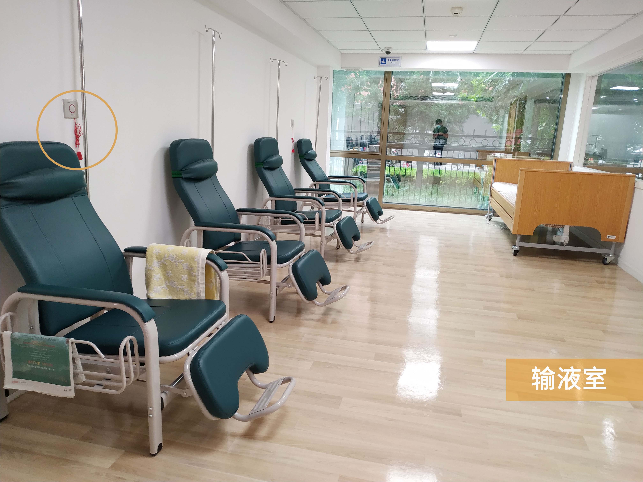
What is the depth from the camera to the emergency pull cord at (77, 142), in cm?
215.7
